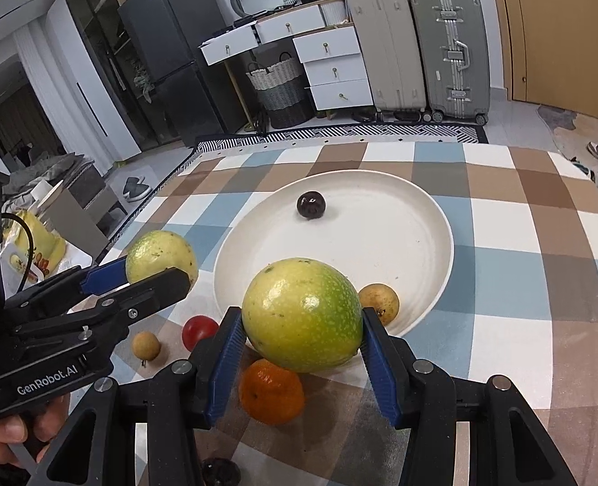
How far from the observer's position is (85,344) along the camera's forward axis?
78mm

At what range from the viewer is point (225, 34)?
4.068 ft

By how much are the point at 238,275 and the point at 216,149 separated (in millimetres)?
1812

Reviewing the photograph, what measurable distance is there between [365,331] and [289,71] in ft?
5.585

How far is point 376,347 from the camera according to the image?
3.48 inches

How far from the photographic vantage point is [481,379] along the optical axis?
0.423 feet

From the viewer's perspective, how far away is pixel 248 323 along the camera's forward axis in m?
0.101

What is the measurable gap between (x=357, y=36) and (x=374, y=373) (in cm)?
148.9

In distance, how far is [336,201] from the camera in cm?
27.7

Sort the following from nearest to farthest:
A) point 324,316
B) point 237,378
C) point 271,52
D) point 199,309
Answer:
point 324,316 < point 237,378 < point 199,309 < point 271,52

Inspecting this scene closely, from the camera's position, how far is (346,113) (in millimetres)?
1567

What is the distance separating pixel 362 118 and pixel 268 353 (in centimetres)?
159.4

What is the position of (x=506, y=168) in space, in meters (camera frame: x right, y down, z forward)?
(0.237, -0.086, 0.243)

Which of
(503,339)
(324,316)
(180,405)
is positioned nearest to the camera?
(180,405)

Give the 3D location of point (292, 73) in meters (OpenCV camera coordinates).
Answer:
(-0.043, -1.026, 1.448)

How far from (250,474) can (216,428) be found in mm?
43

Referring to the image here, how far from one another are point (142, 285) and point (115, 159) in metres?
3.612

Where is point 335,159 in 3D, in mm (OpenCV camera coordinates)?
(48, -110, 350)

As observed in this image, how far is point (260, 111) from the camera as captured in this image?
6.123 ft

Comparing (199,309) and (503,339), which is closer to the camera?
(503,339)

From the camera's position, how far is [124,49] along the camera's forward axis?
5.123 feet

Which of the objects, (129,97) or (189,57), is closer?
(189,57)

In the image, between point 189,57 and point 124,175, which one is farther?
point 124,175
